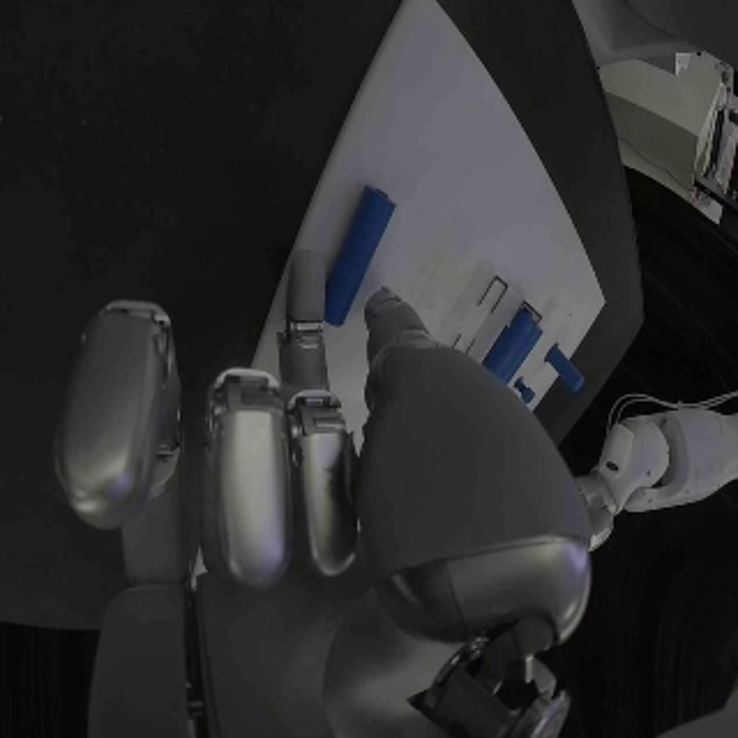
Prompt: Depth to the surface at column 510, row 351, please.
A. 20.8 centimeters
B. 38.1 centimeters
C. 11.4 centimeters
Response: A

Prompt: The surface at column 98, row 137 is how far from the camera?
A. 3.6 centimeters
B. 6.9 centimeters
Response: B

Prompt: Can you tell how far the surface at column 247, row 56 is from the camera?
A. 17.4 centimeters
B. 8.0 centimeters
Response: B

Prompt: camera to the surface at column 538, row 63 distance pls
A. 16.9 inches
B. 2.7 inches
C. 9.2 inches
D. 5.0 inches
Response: D

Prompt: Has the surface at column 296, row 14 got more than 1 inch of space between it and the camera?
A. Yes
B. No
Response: A

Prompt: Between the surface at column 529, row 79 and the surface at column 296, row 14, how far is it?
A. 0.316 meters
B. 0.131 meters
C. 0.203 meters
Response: B

